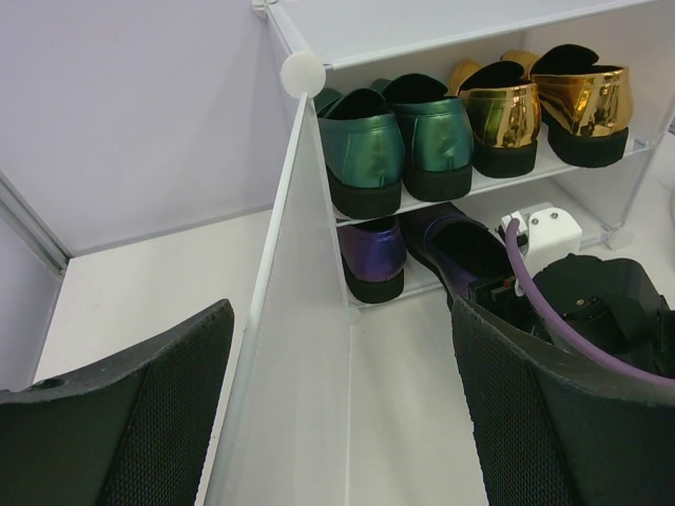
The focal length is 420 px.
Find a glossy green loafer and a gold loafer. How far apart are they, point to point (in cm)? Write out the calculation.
Glossy green loafer: at (364, 152), depth ≈ 40.7 cm
Gold loafer: at (586, 97), depth ≈ 43.9 cm
Offset in the image plane ≈ 25.0 cm
Depth offset = 43.9 - 40.7 = 3.2 cm
Straight-line distance = √(offset in the image plane² + depth offset²) = √(25.0² + 3.2²) = 25.2 cm
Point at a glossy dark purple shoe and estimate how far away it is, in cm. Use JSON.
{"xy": [454, 245], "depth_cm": 47.4}
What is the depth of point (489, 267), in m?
0.438
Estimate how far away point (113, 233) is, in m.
0.715
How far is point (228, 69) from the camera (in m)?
0.591
